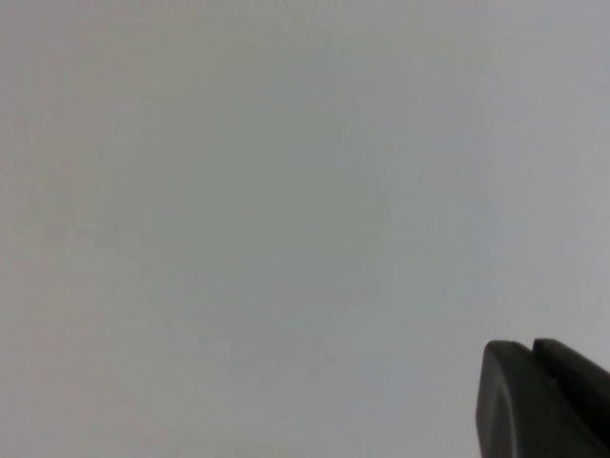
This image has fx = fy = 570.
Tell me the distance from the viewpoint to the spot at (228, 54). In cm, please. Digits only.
38.5
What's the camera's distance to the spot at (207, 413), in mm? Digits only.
419
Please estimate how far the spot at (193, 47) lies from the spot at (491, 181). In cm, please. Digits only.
22.1
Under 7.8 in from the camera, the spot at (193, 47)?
no
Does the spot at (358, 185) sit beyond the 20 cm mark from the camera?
yes
